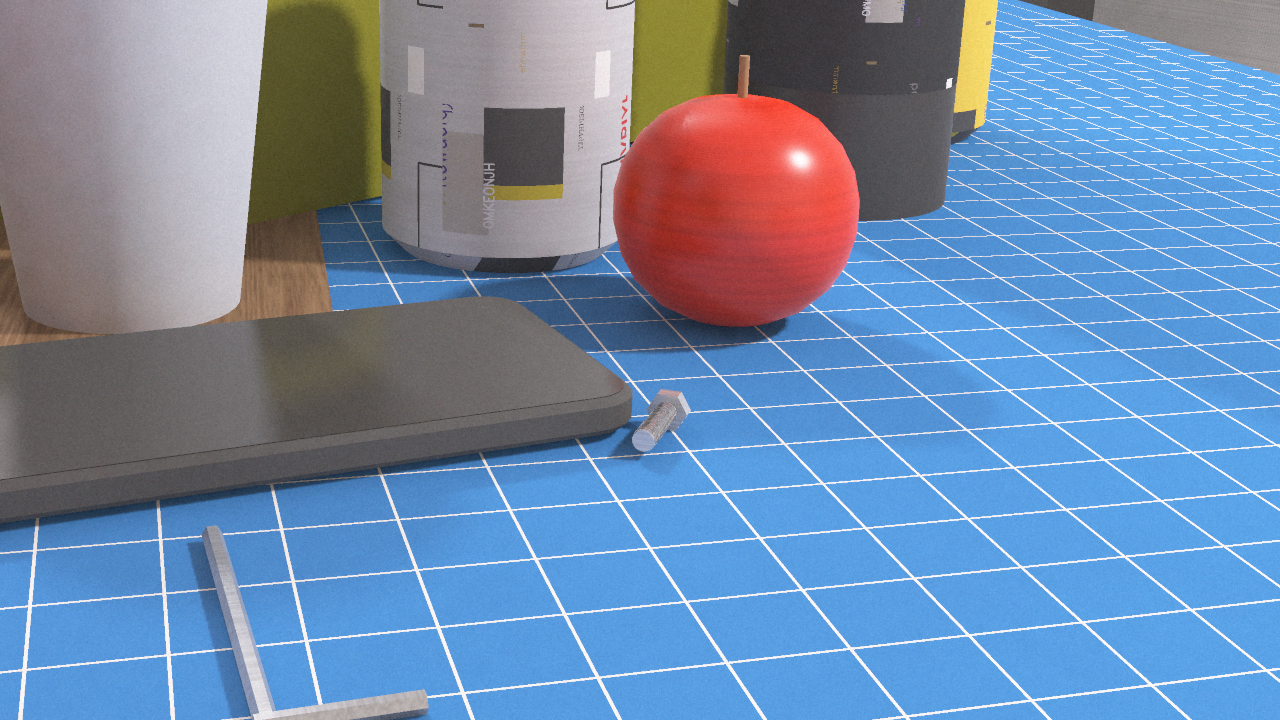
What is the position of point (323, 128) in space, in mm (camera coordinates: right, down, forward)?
(-95, -70, 512)

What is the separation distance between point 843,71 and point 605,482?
228 millimetres

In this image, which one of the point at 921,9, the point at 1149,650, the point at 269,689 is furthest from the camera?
the point at 921,9

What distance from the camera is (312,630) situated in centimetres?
27.4

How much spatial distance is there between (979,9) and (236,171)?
13.00 inches

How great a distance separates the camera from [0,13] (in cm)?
37.2

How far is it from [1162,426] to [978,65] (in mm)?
296

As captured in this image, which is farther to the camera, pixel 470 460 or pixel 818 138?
pixel 818 138

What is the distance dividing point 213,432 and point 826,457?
12.3 centimetres

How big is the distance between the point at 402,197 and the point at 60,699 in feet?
0.774

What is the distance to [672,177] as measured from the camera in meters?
0.403

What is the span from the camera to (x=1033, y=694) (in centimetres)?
26.4

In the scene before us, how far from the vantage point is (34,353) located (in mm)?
363

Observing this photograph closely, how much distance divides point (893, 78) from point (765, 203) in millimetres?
144

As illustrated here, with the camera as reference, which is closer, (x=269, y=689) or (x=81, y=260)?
(x=269, y=689)

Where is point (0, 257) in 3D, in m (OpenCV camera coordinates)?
(-0.172, -0.028, 0.457)

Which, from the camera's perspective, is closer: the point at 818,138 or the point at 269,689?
the point at 269,689

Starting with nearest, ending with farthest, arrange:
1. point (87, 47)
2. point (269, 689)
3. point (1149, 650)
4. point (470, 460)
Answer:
point (269, 689) → point (1149, 650) → point (470, 460) → point (87, 47)

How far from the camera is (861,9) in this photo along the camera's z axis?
0.515m

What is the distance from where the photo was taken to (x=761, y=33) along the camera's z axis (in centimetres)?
53.0

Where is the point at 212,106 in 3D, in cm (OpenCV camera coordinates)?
(-9.8, -5.8, 39.1)

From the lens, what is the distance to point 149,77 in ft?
1.240

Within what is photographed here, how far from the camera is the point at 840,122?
1.727 feet
